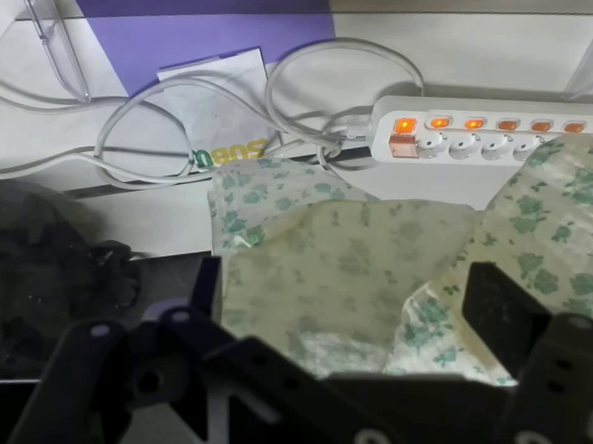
Does the surface at (x=363, y=327) lie farther from the camera than the surface at (x=450, y=86)? Return a boolean.
false

Tell me how far into the scene the surface at (x=21, y=105) sits, measured from the camera. In cm, please.
Looks like 54.4 cm.

For the surface at (x=315, y=241) and the surface at (x=500, y=110), whose distance to the camera is larger?
The surface at (x=500, y=110) is more distant.

How far from the camera would you say the surface at (x=197, y=35) is? In cm, please.
50.4 cm from the camera.

How far does the surface at (x=215, y=124) lie from the point of view of this shot? In cm, please.
58.0 cm.

Quick check: how far is the surface at (x=21, y=105) from the surface at (x=450, y=86)? In cm, please.
Roughly 53.4 cm.

